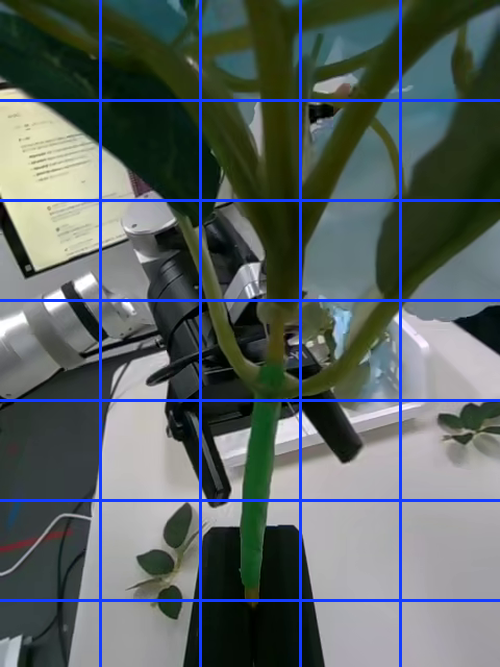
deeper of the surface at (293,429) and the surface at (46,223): surface at (46,223)
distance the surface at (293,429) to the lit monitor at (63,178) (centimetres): 139.8
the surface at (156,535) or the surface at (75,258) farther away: surface at (75,258)
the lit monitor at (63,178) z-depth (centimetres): 155.4
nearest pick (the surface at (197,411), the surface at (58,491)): surface at (197,411)
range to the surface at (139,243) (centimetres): 36.9
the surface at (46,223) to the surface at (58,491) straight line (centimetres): 108.7
